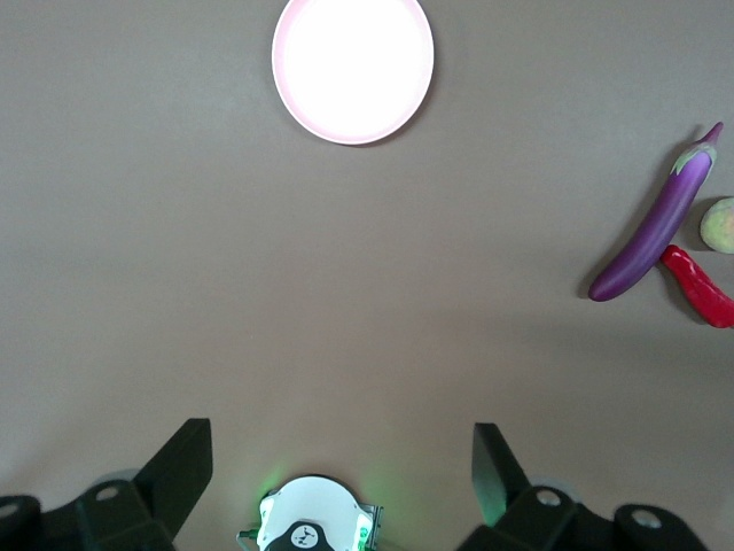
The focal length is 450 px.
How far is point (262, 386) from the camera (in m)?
0.694
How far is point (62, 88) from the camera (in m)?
0.601
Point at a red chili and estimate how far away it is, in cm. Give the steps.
Pixel: (709, 301)
Edge pixels: (688, 298), (708, 278)
Span in the image = sqrt((708 - 688)^2 + (298 - 278)^2) = 28 px
Real span: about 3.4 cm
Distance = focal length * real span / span in the image = 450 * 3.4 / 28 = 54.6 cm
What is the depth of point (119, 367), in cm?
70.8
